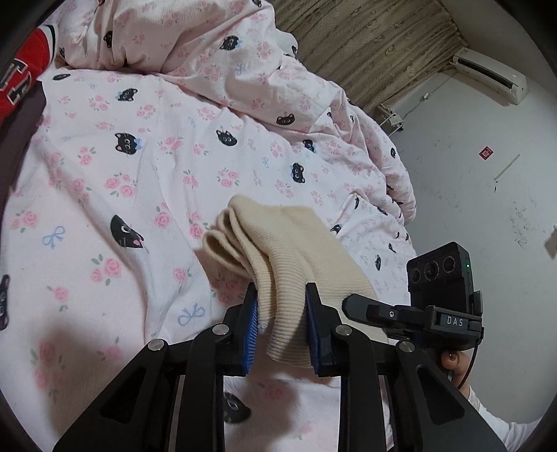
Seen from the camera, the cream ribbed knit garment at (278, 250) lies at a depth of 12.0 cm.
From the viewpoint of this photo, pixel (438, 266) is 14.3 cm away.
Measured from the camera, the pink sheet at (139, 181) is 14.1 cm away.
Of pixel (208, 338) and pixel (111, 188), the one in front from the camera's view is pixel (208, 338).
